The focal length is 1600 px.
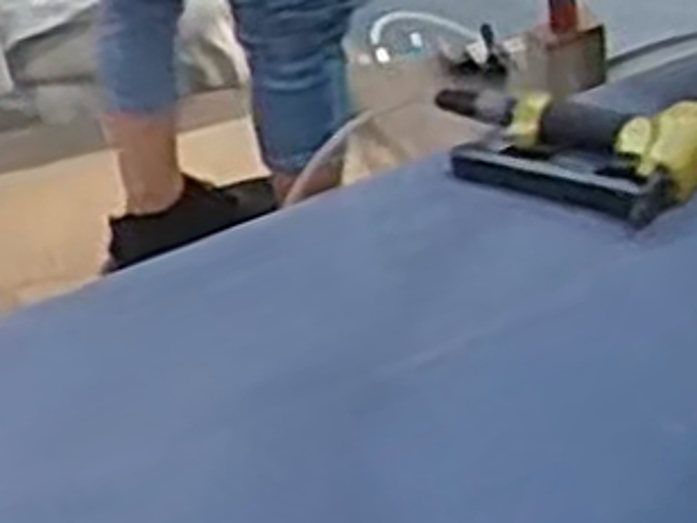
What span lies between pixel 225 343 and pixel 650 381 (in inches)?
12.75

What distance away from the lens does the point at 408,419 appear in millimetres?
1161

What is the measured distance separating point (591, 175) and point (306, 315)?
0.822ft

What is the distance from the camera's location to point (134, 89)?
74.97 inches

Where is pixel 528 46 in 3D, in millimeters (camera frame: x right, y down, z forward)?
(242, -291, 2153)

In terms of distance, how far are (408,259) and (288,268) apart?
9.2 centimetres

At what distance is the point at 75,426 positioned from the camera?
1.200 meters

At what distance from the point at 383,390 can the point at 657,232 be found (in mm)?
239

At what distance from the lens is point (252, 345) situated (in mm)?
1219

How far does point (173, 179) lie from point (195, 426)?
84.7 centimetres

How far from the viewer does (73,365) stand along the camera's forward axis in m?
1.228

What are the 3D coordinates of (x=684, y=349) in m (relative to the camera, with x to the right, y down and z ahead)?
(0.236, 0.063, 1.116)

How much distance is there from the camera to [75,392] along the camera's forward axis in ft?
3.982

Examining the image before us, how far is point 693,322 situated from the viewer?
1.127m

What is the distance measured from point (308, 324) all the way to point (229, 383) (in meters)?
0.071

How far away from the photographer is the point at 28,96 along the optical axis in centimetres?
248.6

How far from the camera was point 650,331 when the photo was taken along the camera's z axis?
1.138 metres

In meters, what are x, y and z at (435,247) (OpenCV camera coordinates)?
(0.068, -0.010, 1.250)
